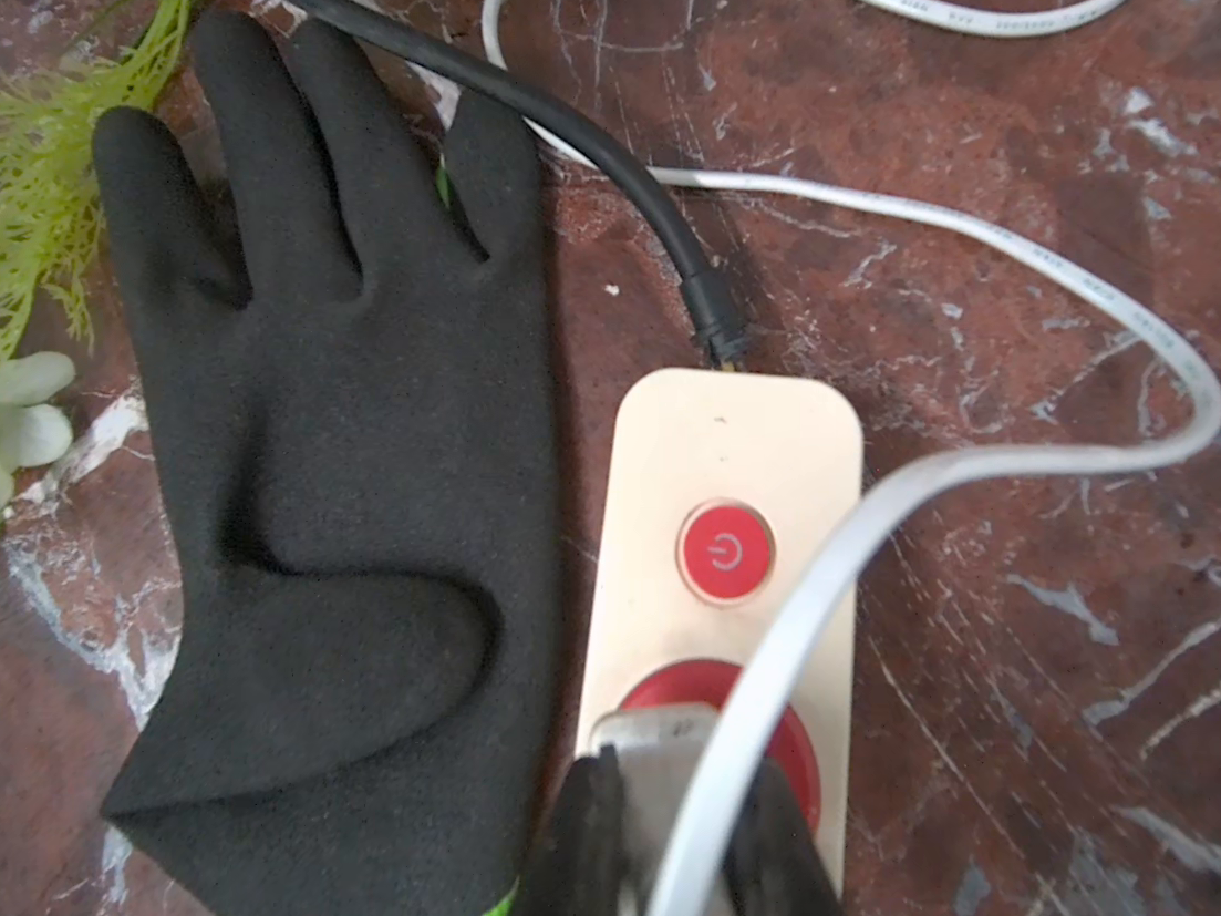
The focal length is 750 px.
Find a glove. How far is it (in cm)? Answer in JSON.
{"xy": [343, 442], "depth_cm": 16.7}
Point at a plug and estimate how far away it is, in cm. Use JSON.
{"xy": [651, 747], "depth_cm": 8.7}
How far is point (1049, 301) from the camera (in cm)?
16.4
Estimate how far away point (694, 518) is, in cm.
13.5
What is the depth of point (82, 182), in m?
0.190
